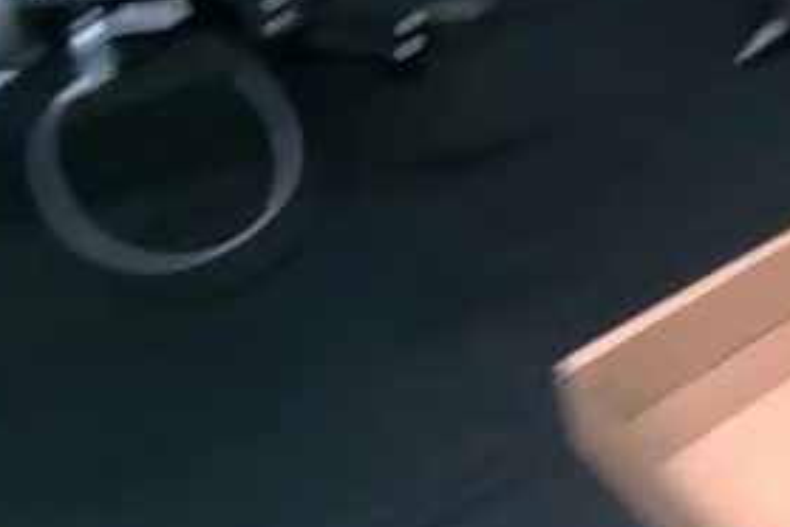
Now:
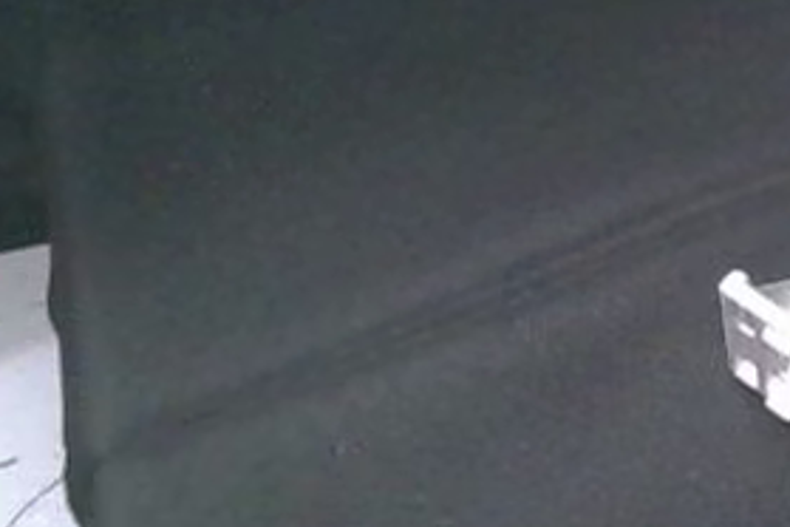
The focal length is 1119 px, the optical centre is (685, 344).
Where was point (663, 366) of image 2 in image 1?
out of view
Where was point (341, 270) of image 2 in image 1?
out of view
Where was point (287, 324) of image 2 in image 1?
out of view
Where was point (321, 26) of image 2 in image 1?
out of view
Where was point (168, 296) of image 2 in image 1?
out of view
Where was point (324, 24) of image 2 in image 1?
out of view
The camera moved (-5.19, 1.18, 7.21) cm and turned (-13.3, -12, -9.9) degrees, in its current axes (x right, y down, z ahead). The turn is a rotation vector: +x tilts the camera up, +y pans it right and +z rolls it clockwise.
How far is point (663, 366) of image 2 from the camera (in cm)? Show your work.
Match in image 1: out of view, so can't triangulate
Estimated depth ≈ 27.8 cm
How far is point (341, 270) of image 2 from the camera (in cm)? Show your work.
Match in image 1: out of view, so can't triangulate
Estimated depth ≈ 30.0 cm
